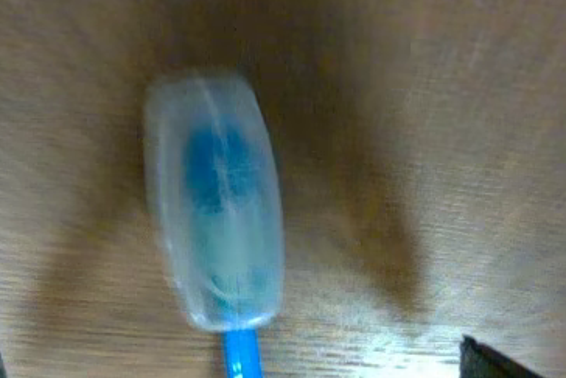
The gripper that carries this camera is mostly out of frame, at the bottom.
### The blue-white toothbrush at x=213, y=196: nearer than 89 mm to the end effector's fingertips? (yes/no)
yes

